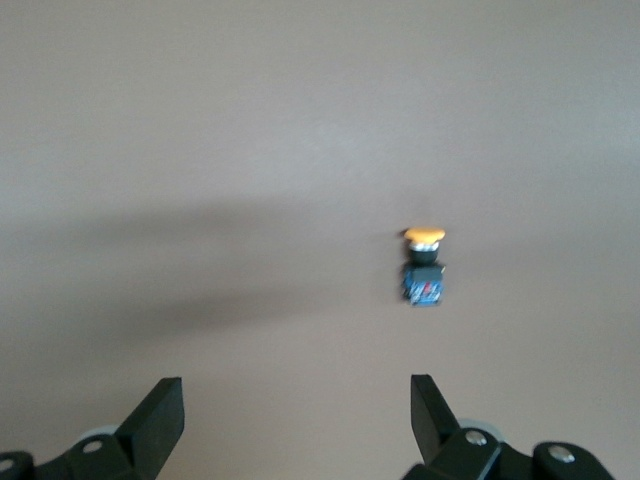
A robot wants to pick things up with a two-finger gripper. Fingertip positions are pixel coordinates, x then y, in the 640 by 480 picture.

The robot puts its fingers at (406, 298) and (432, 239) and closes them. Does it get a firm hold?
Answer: No

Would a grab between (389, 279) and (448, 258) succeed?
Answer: Yes

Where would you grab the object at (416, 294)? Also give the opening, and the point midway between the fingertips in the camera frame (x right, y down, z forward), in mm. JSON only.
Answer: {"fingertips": [[396, 266], [446, 263]], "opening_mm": 57, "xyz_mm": [107, 25, 416]}

